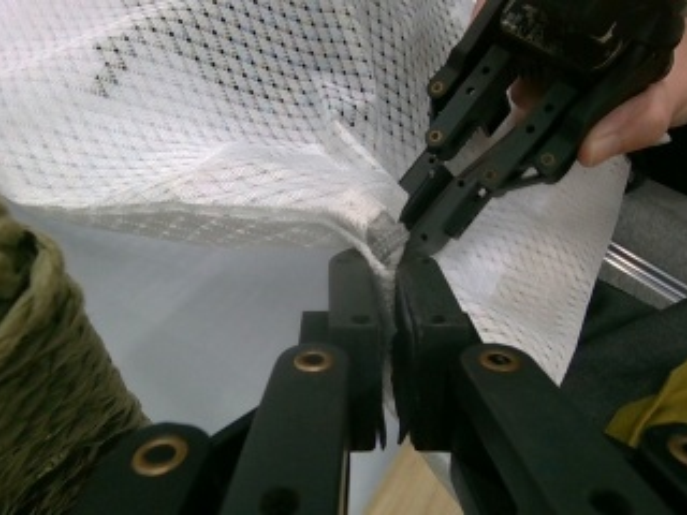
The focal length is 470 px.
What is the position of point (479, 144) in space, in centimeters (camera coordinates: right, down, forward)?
(6.8, -5.7, 23.5)

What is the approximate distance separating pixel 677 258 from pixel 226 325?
1495mm

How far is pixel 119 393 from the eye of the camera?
0.288ft

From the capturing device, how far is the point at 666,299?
47.63 inches

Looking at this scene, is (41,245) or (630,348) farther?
(630,348)

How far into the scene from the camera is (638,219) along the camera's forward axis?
53.78 inches

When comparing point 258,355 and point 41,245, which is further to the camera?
point 258,355

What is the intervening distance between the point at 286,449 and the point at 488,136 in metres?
0.214

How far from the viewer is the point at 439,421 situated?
7.8 cm

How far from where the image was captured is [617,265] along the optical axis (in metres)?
1.248

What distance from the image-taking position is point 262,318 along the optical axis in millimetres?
186

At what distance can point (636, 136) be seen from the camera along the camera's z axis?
182 millimetres

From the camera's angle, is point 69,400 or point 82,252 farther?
point 82,252

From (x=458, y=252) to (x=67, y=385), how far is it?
0.602 feet

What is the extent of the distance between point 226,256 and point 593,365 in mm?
249

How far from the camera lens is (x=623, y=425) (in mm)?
273

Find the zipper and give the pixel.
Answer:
(385,239)

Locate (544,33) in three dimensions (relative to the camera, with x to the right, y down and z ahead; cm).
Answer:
(8.2, -9.2, 19.1)
